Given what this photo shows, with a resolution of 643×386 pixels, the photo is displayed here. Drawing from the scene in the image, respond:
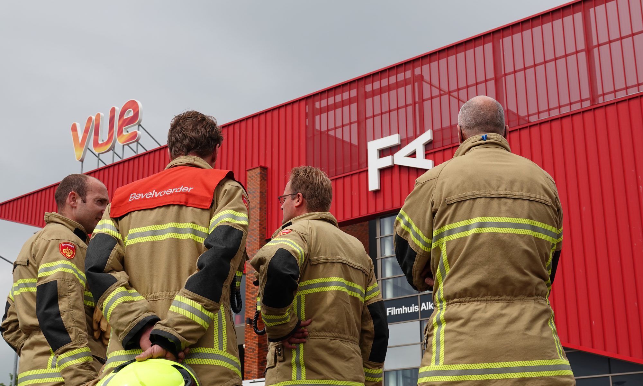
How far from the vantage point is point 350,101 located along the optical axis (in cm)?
2155

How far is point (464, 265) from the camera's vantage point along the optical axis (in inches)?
125

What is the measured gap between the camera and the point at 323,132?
22188mm

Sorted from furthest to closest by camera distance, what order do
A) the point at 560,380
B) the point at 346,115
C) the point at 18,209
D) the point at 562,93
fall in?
the point at 18,209, the point at 346,115, the point at 562,93, the point at 560,380

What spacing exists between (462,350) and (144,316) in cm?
152

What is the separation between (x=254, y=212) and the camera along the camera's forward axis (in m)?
23.3

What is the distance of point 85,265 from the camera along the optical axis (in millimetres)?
3639

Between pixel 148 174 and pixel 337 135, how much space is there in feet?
29.5

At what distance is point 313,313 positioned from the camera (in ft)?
13.8

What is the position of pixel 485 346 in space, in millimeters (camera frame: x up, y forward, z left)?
(-664, 2973, -709)

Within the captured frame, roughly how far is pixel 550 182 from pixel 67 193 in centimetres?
329

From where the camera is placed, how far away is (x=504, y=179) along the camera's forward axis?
3.34 meters

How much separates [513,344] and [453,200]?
2.43ft

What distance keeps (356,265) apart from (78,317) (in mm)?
1750

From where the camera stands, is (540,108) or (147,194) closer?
(147,194)

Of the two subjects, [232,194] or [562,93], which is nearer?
[232,194]

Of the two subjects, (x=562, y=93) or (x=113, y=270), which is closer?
(x=113, y=270)

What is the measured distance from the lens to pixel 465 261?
317cm

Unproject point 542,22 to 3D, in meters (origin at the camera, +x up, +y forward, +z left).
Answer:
(4.47, 18.06, -5.81)

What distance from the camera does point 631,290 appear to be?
49.4ft

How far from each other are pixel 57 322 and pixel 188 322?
123 centimetres

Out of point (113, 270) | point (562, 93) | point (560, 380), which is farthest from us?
point (562, 93)

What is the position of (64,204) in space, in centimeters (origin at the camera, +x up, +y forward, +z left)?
(-8, 486, 182)
